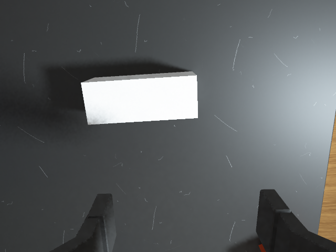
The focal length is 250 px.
Comparing the block at pixel [140, 97] and pixel [191, 181], the more distant object is pixel [191, 181].
Between pixel [249, 176] and pixel [219, 45], the one more in the foreground is pixel [219, 45].
The camera is separated from pixel [95, 35] by 204 millimetres.
The camera sees pixel [257, 17] at a depth of 200 millimetres.
